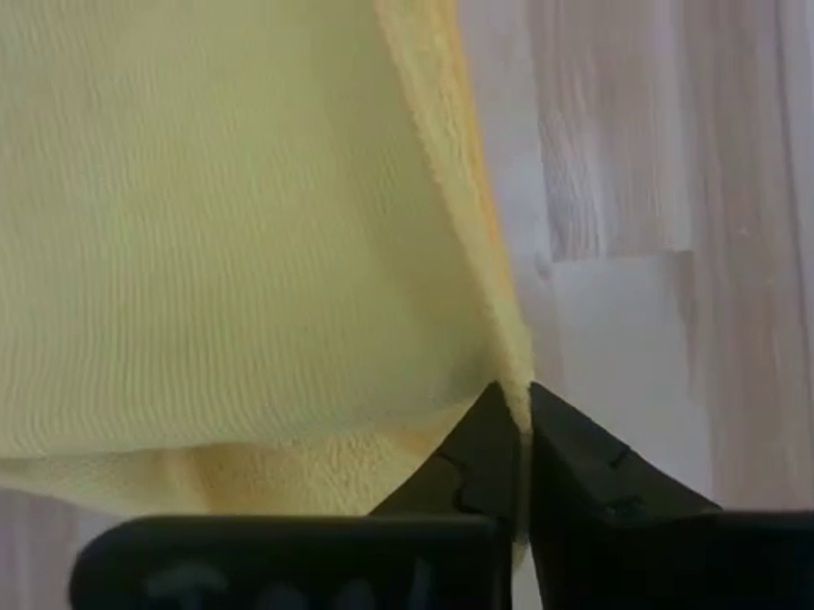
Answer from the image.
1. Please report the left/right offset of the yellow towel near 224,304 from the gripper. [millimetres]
69 millimetres to the left
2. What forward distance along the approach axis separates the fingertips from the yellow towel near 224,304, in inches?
about 1.3 inches
